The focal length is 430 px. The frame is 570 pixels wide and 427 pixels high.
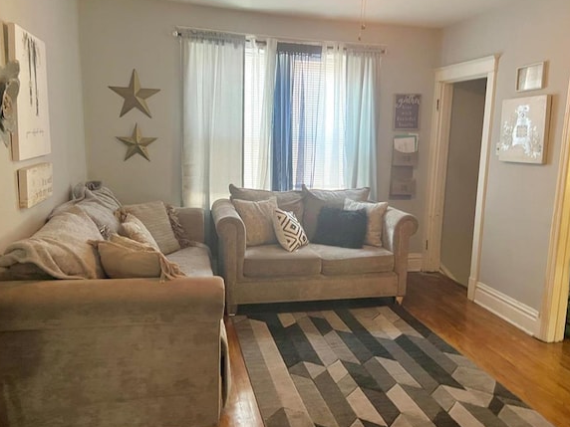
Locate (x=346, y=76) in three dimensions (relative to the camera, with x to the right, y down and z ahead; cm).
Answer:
(60, -135, 424)

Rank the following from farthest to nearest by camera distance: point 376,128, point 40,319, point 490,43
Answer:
point 376,128 > point 490,43 > point 40,319

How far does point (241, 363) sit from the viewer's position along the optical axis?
276cm

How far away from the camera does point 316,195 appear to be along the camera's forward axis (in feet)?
13.5

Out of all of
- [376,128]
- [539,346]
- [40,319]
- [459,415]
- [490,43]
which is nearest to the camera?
[40,319]

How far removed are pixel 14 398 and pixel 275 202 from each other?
2534 mm

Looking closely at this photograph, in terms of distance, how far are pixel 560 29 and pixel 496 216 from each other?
148 centimetres

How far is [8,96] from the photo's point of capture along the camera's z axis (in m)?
1.92

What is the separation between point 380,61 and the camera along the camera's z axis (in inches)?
169

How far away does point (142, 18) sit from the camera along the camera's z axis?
378 centimetres

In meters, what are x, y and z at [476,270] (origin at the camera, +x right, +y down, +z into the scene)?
(1.73, 0.51, 3.89)

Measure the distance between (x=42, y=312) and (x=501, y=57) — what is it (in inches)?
146

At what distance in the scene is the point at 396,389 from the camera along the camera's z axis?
249 cm

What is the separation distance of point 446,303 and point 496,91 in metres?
1.88

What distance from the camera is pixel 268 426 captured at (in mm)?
2164

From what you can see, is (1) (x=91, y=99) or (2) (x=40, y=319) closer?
(2) (x=40, y=319)

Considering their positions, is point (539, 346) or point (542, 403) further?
point (539, 346)

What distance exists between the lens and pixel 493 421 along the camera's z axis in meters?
2.22

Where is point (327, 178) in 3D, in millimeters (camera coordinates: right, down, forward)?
(429, -354, 4388)

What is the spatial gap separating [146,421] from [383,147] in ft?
11.2

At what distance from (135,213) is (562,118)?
10.4ft

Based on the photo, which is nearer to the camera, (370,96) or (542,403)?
(542,403)

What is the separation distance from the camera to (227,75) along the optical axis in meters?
3.97
